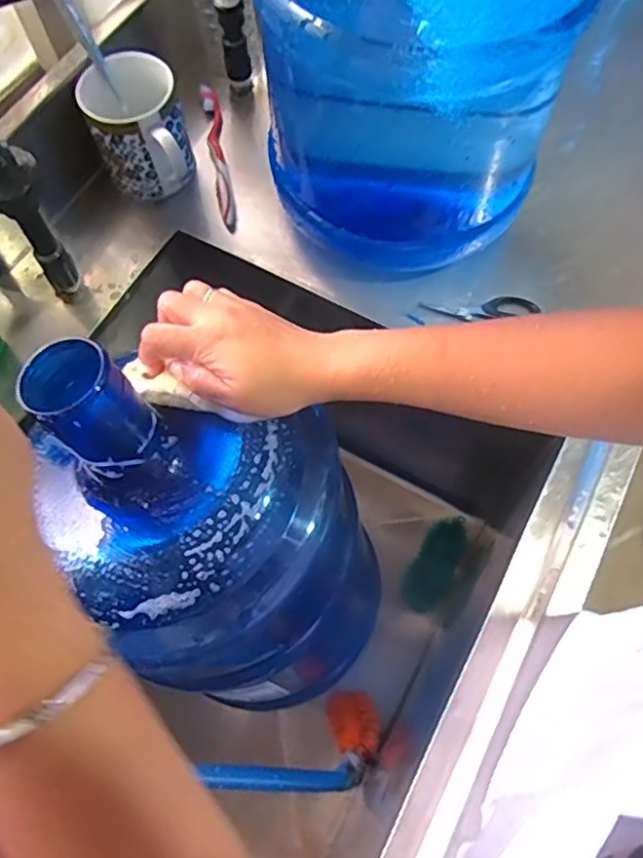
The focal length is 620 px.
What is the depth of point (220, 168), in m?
0.65
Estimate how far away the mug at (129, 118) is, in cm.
60.9
